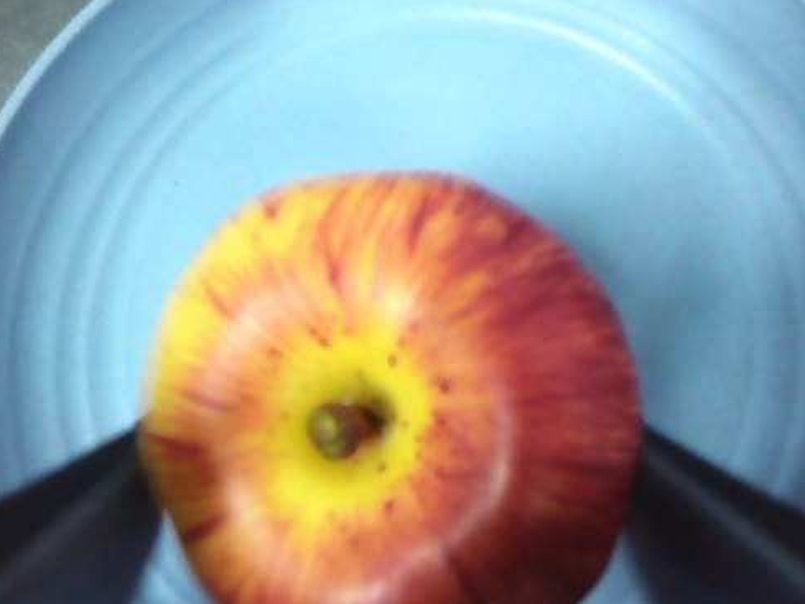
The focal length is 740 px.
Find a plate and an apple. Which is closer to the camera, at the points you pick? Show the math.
Plate: at (588, 53), depth ≈ 17.3 cm
Apple: at (390, 428), depth ≈ 9.7 cm
Comparison: 9.7 < 17.3
Closer: apple
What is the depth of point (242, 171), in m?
0.18
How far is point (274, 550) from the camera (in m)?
0.10
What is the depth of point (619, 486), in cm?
9.9
